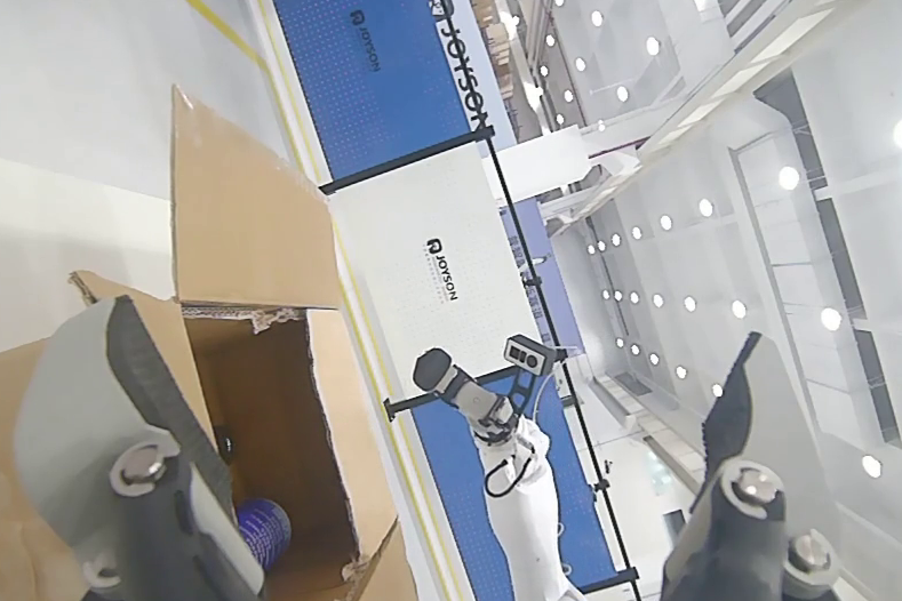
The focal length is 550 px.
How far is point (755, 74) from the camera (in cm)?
498.3
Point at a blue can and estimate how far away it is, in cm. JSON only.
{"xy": [265, 529], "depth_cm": 47.4}
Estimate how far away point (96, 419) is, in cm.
8.2
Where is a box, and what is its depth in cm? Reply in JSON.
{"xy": [265, 386], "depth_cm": 55.8}
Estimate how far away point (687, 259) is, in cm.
664.8
